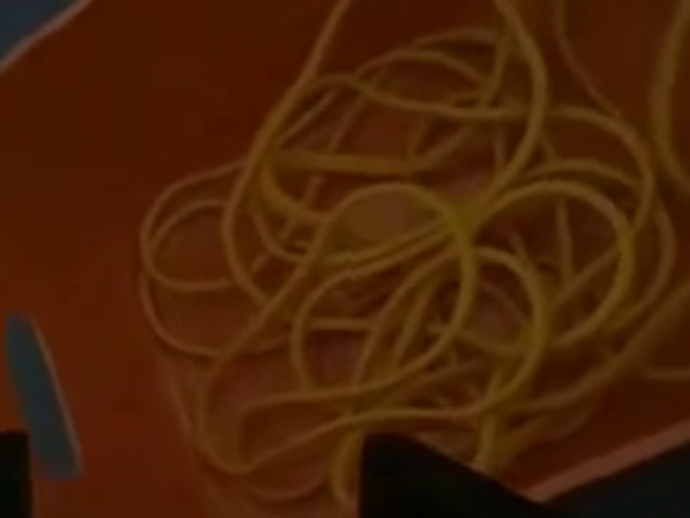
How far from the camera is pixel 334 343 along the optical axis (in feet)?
0.63

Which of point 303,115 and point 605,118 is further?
point 303,115

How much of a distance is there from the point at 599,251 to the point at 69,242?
9.7 centimetres

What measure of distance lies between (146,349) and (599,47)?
4.01 inches

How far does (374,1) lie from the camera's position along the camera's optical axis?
0.612ft

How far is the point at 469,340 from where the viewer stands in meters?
0.17

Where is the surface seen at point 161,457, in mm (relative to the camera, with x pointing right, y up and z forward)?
(-36, -39, 194)

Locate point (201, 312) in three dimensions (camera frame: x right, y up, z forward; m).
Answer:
(-0.030, -0.011, 0.205)

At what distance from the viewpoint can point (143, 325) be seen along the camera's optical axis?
0.681ft

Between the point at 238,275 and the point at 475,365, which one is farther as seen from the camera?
the point at 238,275

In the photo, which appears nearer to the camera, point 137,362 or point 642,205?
point 642,205

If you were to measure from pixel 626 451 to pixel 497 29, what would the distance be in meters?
0.08

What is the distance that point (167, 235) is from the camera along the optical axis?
0.686 ft

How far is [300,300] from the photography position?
0.19m

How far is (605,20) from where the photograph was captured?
0.19 m

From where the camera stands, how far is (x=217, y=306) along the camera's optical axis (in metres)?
0.20

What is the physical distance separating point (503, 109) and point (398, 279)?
0.03 meters

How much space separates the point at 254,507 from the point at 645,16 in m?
0.11

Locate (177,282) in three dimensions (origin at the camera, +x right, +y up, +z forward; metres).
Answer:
(-0.035, -0.005, 0.205)

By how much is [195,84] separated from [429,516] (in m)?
0.12

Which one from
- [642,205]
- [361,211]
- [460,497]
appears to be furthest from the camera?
[361,211]

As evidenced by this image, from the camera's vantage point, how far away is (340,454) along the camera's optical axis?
174 millimetres

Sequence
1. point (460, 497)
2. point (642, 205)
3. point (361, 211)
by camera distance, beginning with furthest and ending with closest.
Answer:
point (361, 211) → point (642, 205) → point (460, 497)
